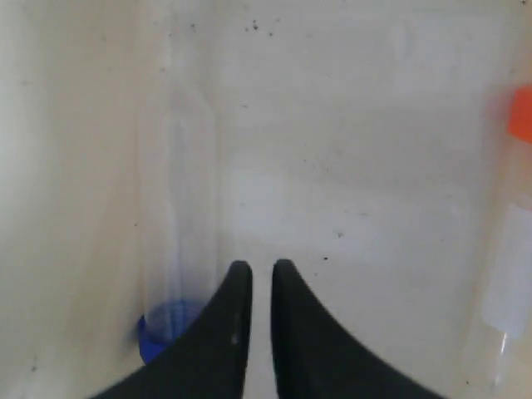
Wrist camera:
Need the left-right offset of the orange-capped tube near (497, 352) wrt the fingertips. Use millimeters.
right by 87 mm
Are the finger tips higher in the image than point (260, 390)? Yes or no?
yes
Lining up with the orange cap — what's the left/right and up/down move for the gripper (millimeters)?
right by 77 mm; up by 45 mm
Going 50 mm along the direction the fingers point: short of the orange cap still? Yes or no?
no
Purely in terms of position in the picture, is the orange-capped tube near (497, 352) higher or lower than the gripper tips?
lower
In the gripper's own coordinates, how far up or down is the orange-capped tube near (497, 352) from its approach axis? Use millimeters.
down by 41 mm
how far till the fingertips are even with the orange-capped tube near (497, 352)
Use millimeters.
approximately 19 mm
